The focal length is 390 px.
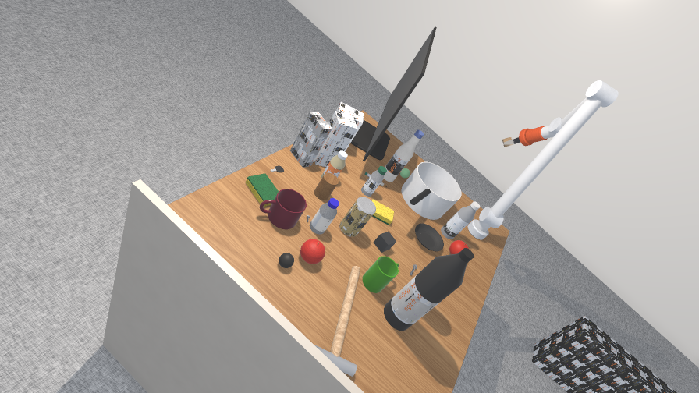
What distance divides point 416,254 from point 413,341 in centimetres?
32.3

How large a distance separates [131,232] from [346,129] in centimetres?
69.6

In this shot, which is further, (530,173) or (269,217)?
(530,173)

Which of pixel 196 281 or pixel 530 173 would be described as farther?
pixel 530 173

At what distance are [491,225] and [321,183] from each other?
0.708m

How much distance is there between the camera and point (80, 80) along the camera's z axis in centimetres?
207.3

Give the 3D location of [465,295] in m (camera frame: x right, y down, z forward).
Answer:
(0.381, 0.327, 1.294)

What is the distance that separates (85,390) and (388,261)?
1.024 m

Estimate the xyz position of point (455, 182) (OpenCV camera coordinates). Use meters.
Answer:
(0.416, -0.057, 1.549)

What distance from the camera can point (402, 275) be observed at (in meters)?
1.220

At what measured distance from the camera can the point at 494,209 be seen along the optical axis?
149.7 centimetres

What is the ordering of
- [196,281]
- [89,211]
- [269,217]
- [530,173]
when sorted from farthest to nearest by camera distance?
1. [89,211]
2. [530,173]
3. [269,217]
4. [196,281]

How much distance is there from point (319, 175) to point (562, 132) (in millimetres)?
838

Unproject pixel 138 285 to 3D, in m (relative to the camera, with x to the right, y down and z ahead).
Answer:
(-0.541, 0.227, 1.011)

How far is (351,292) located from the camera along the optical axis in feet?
3.438

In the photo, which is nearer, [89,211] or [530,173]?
[530,173]

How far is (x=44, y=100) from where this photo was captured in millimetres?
1877

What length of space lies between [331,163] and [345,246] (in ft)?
0.953

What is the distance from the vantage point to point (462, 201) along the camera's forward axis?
1700mm

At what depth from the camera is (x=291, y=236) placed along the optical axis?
1113mm

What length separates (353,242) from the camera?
1.215m

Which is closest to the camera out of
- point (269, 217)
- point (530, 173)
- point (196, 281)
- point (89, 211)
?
point (196, 281)

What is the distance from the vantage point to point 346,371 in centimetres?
89.7
